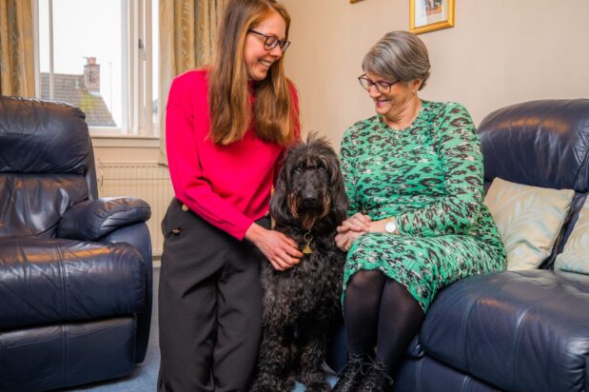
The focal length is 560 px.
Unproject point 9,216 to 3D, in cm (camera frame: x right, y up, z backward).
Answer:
(-131, -9, -265)

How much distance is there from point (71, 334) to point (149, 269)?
355mm

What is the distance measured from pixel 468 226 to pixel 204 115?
38.1 inches

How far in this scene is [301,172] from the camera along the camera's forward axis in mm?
1838

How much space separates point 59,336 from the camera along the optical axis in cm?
201

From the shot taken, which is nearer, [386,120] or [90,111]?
[386,120]

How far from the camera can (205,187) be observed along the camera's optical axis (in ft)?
6.26

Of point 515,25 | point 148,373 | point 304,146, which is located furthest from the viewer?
point 515,25

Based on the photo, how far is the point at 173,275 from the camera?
1.96 m

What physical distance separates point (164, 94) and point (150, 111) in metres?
0.19

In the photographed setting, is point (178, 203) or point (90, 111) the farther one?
point (90, 111)

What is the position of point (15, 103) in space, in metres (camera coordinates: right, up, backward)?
(-1.37, 0.46, -2.83)

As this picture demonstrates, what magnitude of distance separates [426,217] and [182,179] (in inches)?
32.7

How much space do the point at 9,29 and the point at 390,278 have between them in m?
3.50

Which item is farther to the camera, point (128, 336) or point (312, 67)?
point (312, 67)

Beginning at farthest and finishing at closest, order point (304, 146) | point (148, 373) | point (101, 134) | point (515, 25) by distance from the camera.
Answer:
point (101, 134), point (515, 25), point (148, 373), point (304, 146)

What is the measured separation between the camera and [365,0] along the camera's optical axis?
3.79 metres

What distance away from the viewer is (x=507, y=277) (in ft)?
5.45

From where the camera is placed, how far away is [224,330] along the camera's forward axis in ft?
6.60

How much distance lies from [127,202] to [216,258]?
2.00 ft

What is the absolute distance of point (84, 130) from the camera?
2923 millimetres

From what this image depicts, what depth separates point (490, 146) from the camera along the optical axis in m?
2.33

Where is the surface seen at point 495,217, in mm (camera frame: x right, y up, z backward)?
(758, -81, -2089)
